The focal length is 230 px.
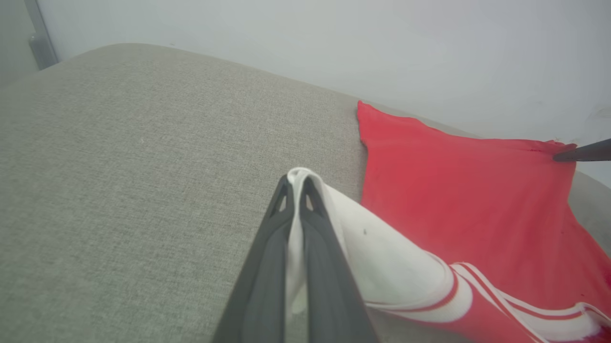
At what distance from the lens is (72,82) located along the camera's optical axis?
0.26 m

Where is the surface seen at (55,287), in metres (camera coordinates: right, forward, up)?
(-0.142, 0.126, -0.071)

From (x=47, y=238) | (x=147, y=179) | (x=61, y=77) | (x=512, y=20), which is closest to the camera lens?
(x=47, y=238)

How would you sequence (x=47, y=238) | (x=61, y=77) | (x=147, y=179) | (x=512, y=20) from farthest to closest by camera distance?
(x=512, y=20), (x=61, y=77), (x=147, y=179), (x=47, y=238)

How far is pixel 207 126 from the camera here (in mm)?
247

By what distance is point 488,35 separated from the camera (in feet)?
1.60

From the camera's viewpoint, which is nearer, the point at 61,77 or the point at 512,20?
the point at 61,77

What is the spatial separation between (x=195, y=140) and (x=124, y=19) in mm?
544

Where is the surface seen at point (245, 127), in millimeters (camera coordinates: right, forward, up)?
(-64, 261, 41)

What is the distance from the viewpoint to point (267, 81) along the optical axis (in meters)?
0.37

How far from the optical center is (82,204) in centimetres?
15.9

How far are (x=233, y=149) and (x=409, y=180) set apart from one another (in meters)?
0.19

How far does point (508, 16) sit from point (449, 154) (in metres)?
0.40

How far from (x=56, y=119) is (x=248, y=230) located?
0.21m

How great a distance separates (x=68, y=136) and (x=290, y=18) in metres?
0.46

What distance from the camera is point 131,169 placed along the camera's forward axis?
0.19 meters

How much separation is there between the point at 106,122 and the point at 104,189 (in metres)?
0.09

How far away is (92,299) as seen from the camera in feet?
0.42

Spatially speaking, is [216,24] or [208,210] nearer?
[208,210]

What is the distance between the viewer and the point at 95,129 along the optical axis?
0.21 metres

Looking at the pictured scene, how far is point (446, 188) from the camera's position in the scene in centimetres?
26.4

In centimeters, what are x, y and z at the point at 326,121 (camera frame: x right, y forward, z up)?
(3.0, 31.3, 5.7)
